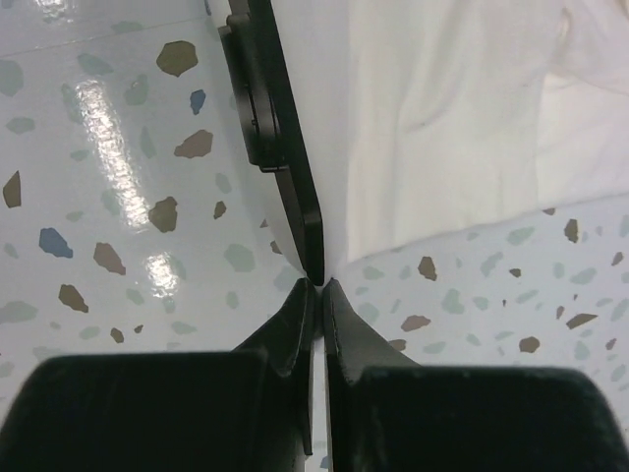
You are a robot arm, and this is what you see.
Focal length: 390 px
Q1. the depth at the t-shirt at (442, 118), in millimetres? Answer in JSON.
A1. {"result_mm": 213}

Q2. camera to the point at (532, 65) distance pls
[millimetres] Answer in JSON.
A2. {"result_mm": 212}

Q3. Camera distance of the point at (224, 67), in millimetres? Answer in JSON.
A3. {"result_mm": 186}

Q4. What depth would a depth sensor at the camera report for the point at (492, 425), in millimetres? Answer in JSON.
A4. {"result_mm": 30}

